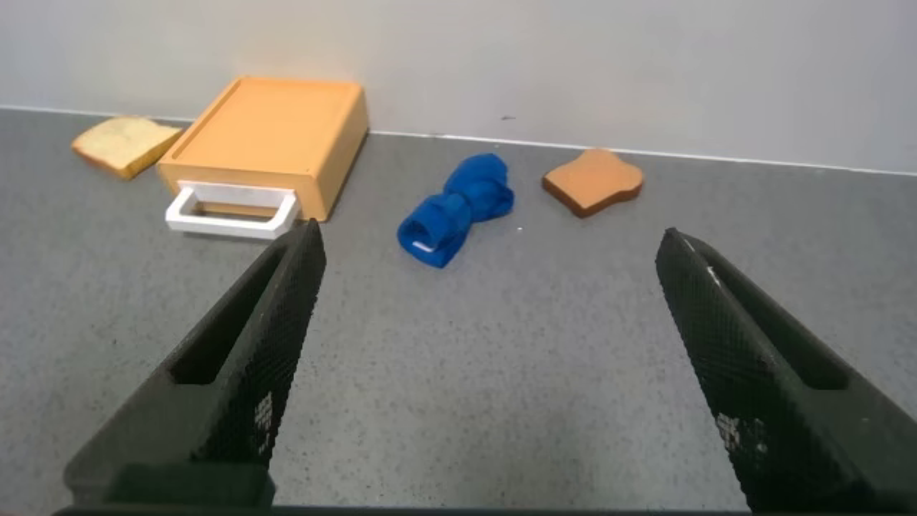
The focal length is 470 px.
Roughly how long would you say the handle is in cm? 10.7 cm
